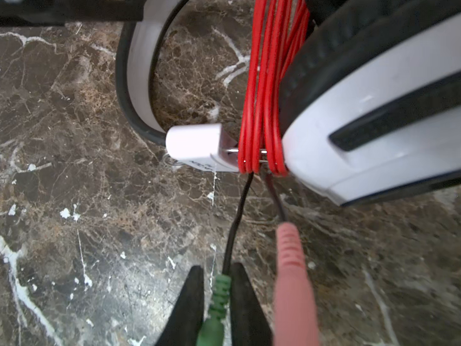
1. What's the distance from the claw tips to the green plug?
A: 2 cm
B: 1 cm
A: 2 cm
